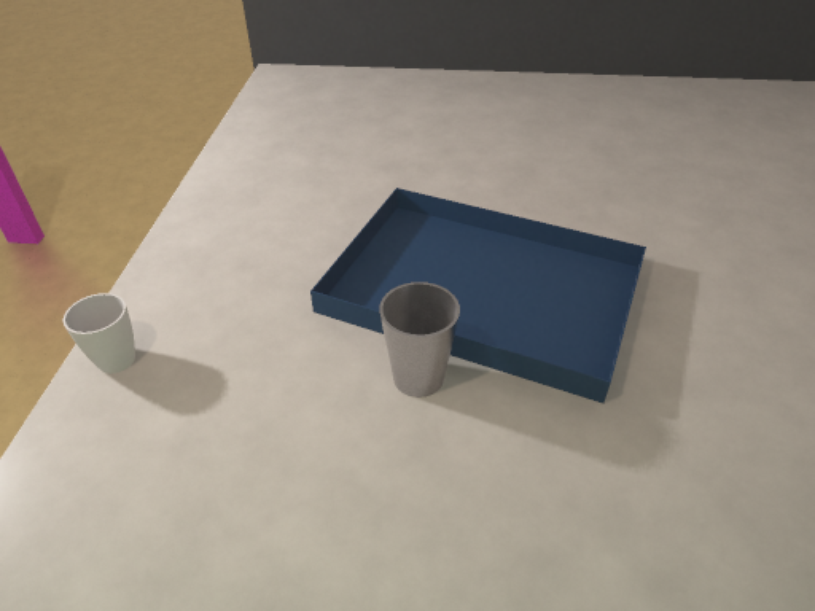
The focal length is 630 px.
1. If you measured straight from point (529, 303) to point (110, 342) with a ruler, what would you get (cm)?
44.4cm
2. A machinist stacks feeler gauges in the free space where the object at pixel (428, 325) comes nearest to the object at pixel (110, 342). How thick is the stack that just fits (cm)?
25.3cm
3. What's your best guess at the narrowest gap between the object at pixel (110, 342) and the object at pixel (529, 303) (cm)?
18.4cm
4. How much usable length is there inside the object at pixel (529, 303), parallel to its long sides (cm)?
32.4cm
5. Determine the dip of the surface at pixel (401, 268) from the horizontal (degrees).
0°
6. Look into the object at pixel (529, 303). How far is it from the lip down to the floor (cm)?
3.0cm
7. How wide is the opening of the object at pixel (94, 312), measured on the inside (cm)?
5.3cm
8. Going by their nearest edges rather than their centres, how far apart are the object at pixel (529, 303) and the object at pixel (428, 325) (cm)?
1.2cm
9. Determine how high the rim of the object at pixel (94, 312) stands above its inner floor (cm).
6.5cm
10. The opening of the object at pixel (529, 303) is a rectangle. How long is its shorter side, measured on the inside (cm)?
22.6cm
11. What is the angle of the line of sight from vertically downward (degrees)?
47°
